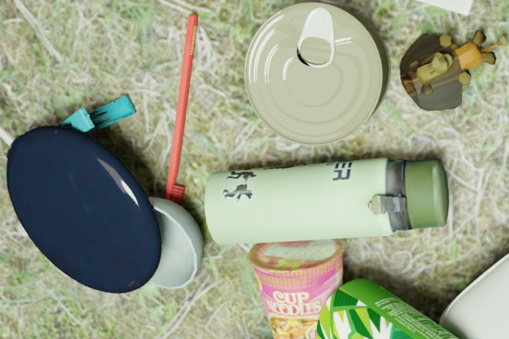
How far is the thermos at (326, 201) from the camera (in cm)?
72.2
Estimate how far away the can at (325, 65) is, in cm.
69.9
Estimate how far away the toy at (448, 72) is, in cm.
68.0
